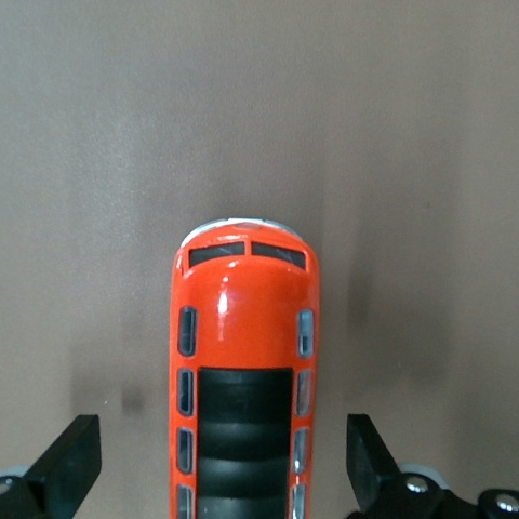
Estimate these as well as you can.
How should the TCP move vertically in its camera image, up or down, to point straight at the bus at x=242, y=346?

up

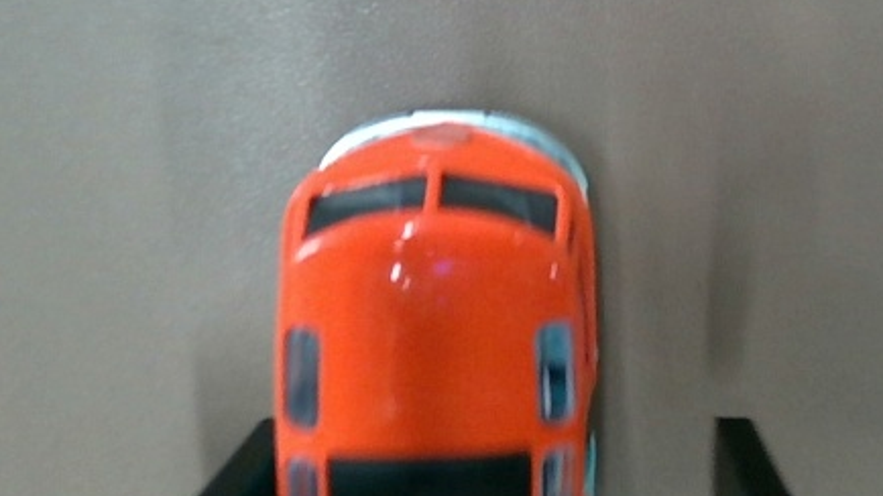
How should the TCP move vertically in its camera image, up or down, to point straight at the bus at x=434, y=358?

up

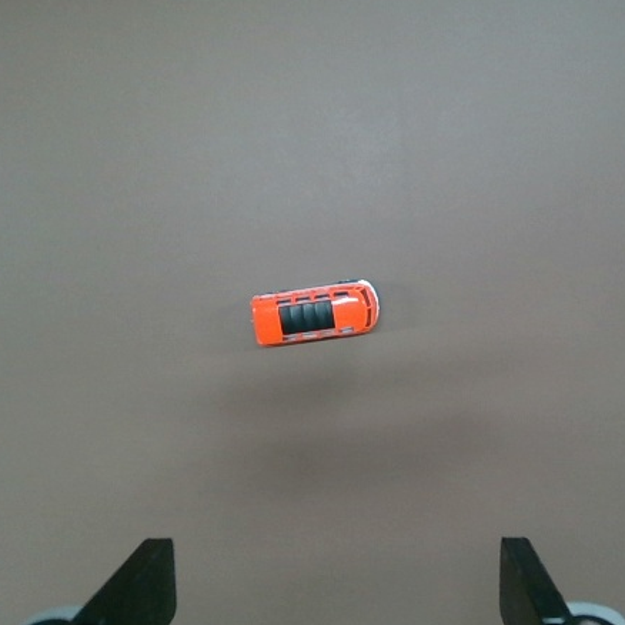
How should the TCP move vertically in its camera image, up or down, to point straight at the bus at x=314, y=313?

up

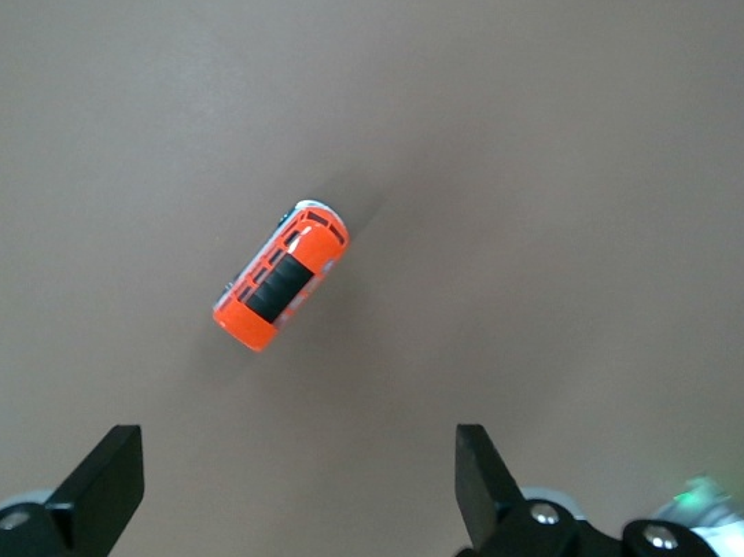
How should the TCP move vertically in its camera image, up or down, to point straight at the bus at x=282, y=276?

up

